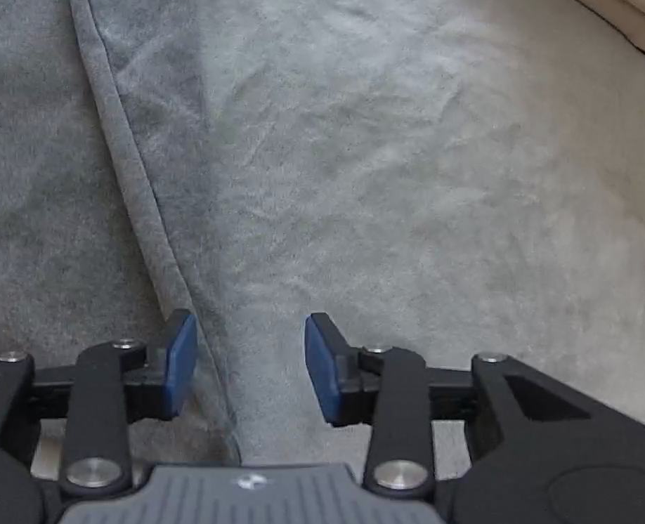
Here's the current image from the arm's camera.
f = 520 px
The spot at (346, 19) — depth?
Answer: 258 mm
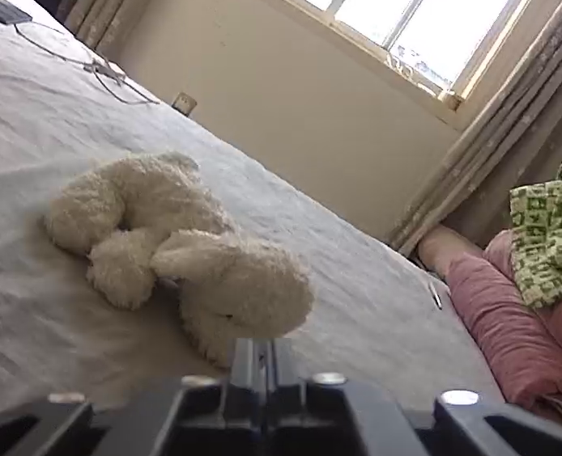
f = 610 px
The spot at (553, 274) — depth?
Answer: 1065 mm
